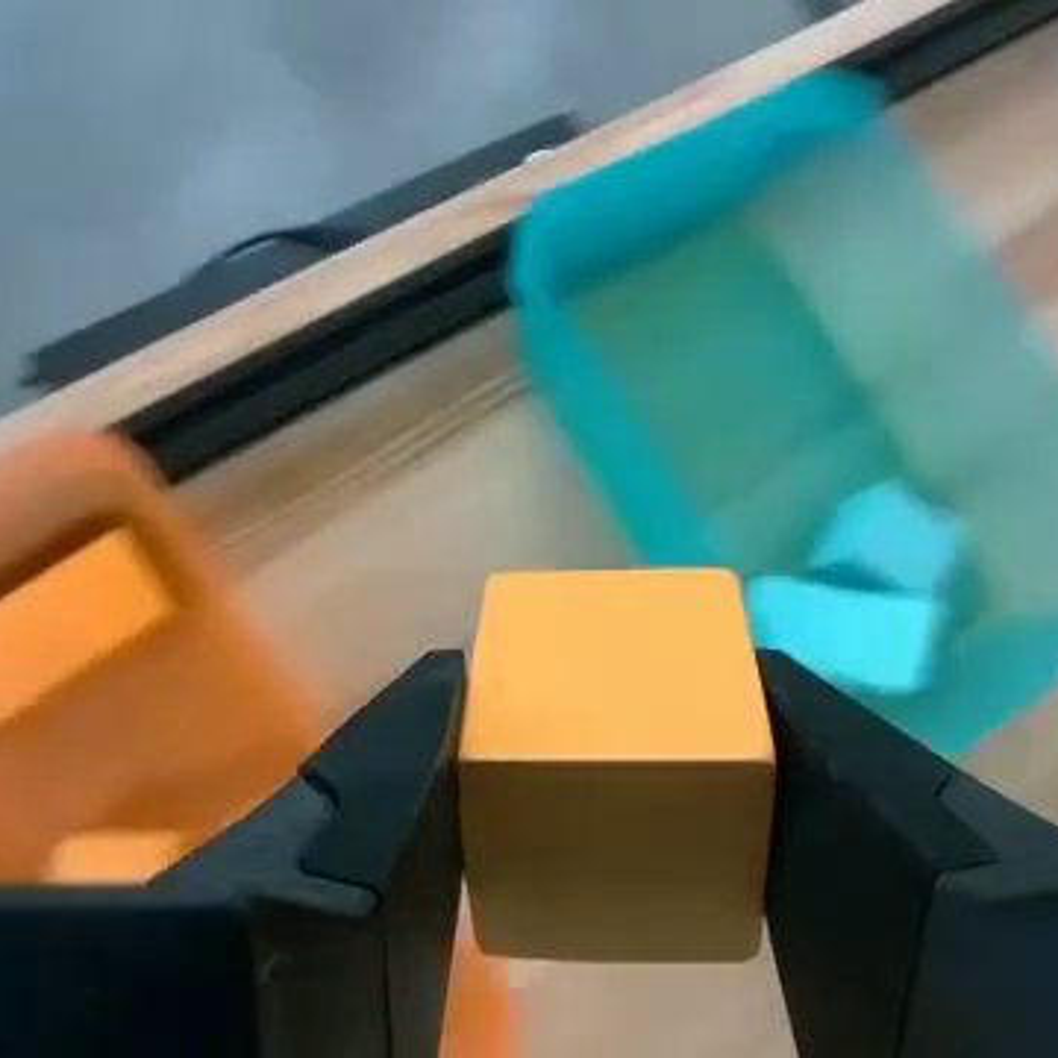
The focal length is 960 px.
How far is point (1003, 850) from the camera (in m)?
0.063
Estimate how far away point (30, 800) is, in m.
0.269
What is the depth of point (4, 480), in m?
0.236
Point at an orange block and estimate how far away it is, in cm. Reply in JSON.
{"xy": [615, 756], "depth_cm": 8.4}
